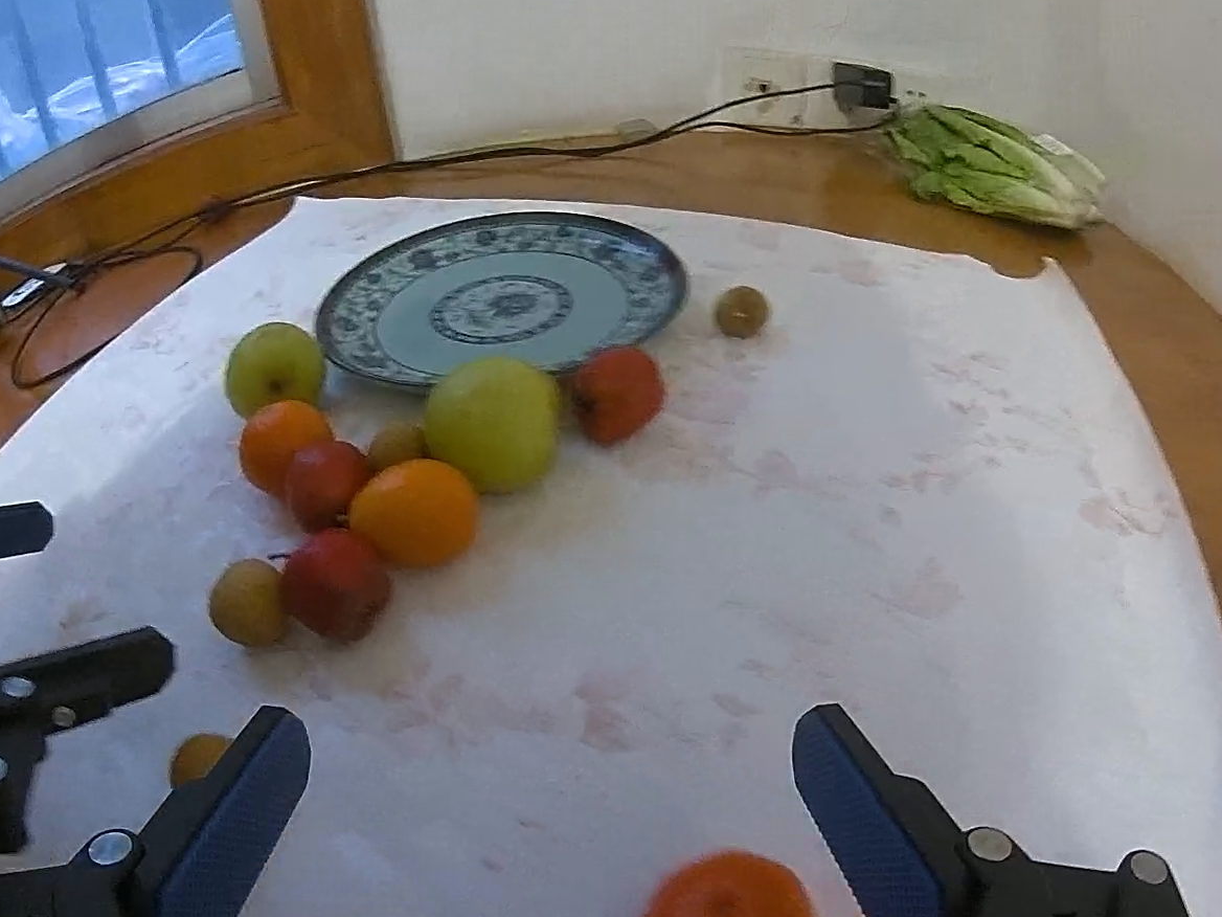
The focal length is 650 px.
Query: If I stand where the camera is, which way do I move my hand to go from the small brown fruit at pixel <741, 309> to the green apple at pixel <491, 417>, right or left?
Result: Left.
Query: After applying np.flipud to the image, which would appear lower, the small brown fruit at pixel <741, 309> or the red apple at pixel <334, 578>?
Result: The small brown fruit.
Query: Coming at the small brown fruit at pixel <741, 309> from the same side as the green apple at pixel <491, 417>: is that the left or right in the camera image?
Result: Left.
